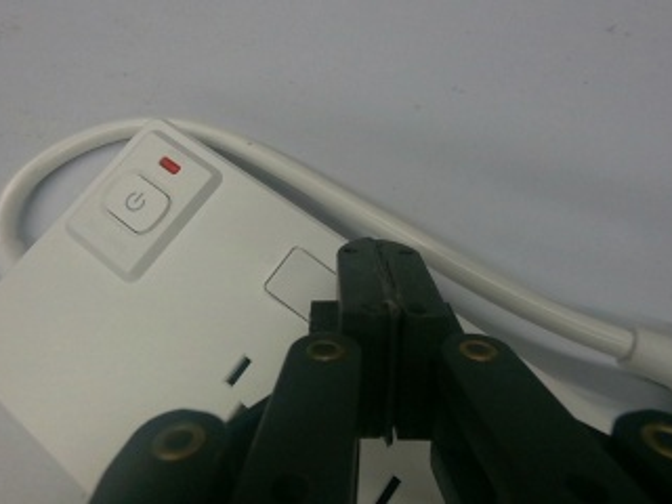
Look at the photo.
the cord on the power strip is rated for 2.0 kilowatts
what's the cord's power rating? the cord is rated for 2.0 kilowatts.
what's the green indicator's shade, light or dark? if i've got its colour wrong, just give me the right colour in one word red
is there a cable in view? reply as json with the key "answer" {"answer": "yes"}
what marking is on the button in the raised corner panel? a power symbol
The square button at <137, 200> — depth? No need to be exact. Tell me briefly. 5 inches.
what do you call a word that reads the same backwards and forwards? a palindrome
